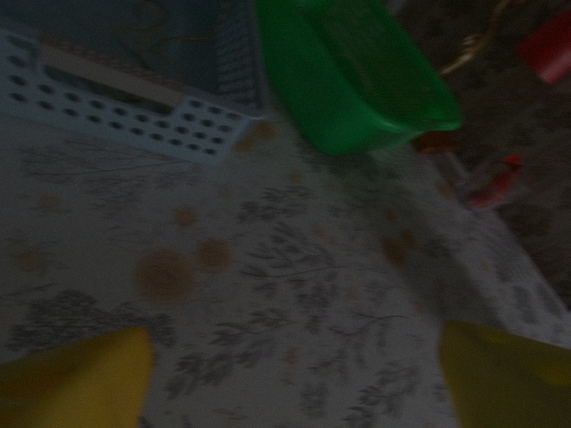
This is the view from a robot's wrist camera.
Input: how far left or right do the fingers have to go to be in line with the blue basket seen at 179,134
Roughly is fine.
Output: 87 mm left
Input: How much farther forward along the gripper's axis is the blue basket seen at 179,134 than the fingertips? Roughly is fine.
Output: around 200 mm
